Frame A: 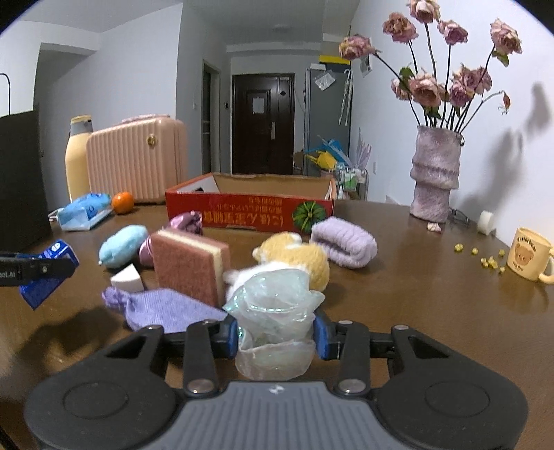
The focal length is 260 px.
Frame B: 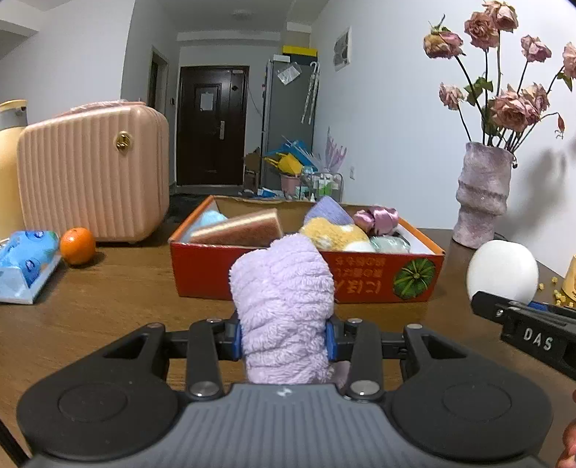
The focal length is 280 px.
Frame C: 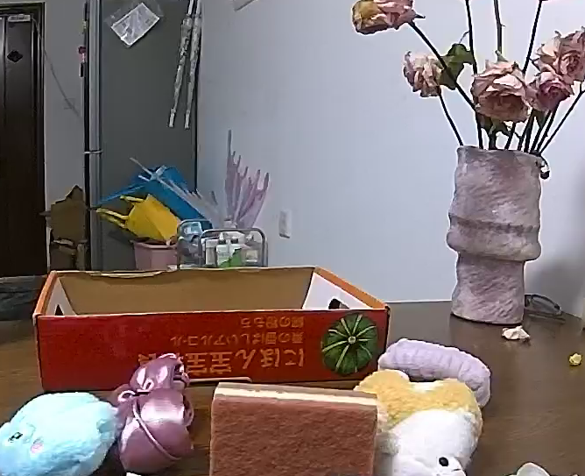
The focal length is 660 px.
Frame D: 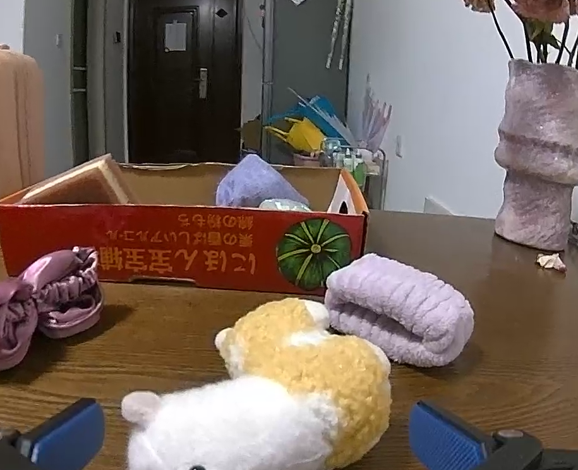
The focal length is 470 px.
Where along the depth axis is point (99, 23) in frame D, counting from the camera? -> 360.0 cm
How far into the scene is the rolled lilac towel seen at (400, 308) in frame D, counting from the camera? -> 27.0 cm
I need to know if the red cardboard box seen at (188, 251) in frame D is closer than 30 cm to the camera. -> Nope
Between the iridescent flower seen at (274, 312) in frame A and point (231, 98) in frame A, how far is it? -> 498.9 cm
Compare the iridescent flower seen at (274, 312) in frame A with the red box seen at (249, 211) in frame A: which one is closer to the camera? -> The iridescent flower
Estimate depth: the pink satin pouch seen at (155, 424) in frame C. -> 38.9 cm
